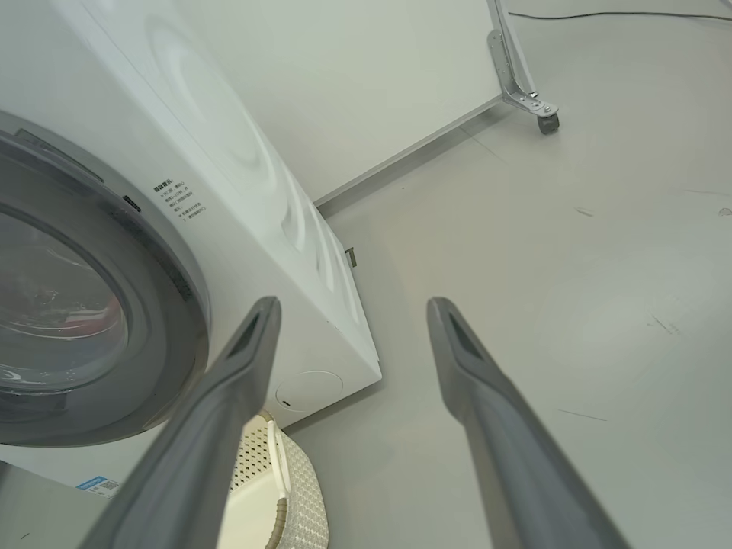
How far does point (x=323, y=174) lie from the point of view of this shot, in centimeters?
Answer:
97.8 cm.
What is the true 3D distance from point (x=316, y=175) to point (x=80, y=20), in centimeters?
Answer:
72.1 cm.
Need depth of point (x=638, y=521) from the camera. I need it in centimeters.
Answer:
37.2 cm.
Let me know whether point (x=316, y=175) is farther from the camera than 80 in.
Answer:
No.
